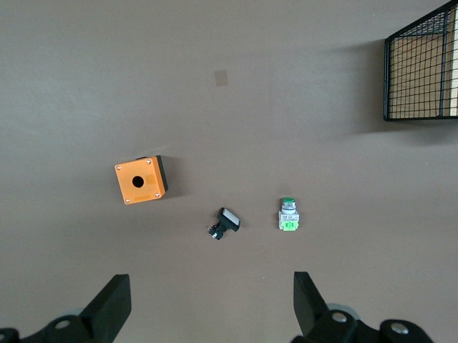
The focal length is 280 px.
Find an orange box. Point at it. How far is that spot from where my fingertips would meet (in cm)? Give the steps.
Where the fingertips would meet: pixel (213, 279), depth ≈ 16.4 cm
Orange box: pixel (142, 180), depth ≈ 52.4 cm
Forward = object depth - fingertip depth = 52.4 - 16.4 = 36.0 cm
Right of the fingertips ≈ -15.8 cm
Down from the fingertips ≈ -5.1 cm
Total distance = √(forward² + right² + down²) = √(36.0² + (-15.8)² + (-5.1)²) = 39.6 cm
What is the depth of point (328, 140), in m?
0.561
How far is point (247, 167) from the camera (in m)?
0.571
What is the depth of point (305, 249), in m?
0.604
